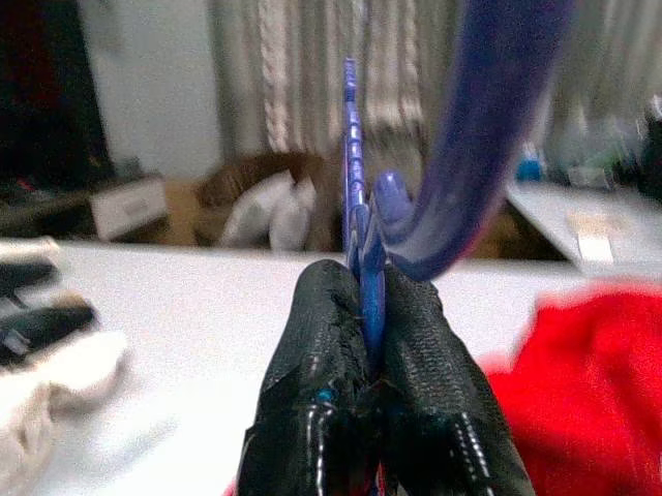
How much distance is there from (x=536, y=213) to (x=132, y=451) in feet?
3.232

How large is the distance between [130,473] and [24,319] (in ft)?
0.651

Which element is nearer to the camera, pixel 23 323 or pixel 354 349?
pixel 354 349

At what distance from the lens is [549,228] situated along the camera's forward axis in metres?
0.906

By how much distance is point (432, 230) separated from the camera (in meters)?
0.059

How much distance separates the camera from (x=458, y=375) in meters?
0.060

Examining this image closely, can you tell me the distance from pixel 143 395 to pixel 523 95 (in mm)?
477

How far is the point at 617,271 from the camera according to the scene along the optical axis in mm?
702

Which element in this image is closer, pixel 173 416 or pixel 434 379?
pixel 434 379

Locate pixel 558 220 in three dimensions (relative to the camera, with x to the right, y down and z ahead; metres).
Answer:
(0.530, -0.056, 0.955)

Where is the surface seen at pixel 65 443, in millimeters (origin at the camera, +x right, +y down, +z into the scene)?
(-238, 181, 381)

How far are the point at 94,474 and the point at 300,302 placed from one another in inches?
15.03

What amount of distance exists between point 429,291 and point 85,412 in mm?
456

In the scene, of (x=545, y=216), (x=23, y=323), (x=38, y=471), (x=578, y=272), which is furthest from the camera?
(x=545, y=216)

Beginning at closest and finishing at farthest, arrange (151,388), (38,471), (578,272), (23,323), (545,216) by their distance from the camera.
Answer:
(23,323) < (38,471) < (151,388) < (578,272) < (545,216)

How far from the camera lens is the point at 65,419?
40.9 centimetres

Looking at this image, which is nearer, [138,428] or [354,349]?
[354,349]

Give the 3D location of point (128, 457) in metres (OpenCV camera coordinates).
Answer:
(-0.174, 0.186, 0.366)

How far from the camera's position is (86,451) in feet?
1.221

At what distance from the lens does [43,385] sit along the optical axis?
41.5 centimetres

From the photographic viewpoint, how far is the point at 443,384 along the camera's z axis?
59mm

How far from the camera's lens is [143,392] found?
44.5 cm

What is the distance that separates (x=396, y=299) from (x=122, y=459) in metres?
0.389
